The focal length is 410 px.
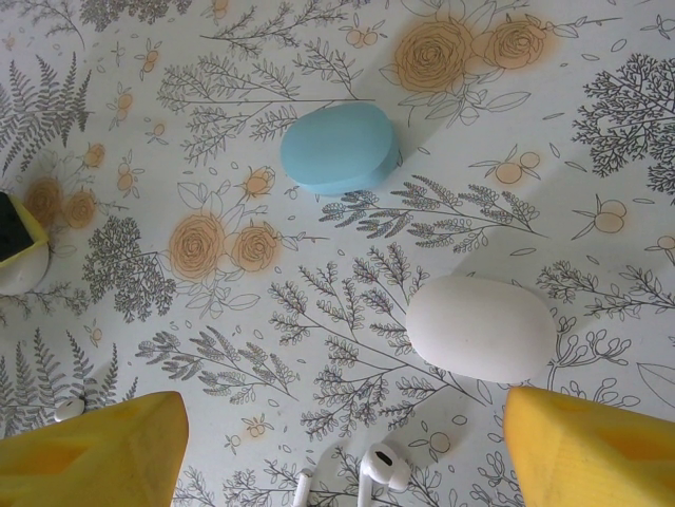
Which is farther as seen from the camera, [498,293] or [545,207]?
[545,207]

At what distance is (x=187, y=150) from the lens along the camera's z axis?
0.26 meters

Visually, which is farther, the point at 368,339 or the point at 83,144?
the point at 83,144

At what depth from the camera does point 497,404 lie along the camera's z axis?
0.597 feet

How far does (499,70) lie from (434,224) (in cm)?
8.4

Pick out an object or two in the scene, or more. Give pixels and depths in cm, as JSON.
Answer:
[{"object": "light blue case", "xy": [340, 148], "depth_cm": 19.9}]

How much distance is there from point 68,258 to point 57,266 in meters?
0.01

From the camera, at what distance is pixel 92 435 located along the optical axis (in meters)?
0.07

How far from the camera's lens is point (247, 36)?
263 mm

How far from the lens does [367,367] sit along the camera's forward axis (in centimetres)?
20.4

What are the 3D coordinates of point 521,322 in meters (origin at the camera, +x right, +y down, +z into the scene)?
(0.070, 0.027, 0.159)

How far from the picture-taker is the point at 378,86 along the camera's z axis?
0.23 metres

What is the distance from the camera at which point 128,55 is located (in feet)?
0.97

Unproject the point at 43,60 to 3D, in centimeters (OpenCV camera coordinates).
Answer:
(-24.0, -15.5, 33.0)

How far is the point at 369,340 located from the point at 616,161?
14.0 centimetres

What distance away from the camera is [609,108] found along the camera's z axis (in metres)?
0.19

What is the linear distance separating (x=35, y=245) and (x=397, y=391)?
24.7 centimetres

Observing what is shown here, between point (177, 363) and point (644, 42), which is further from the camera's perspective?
point (177, 363)
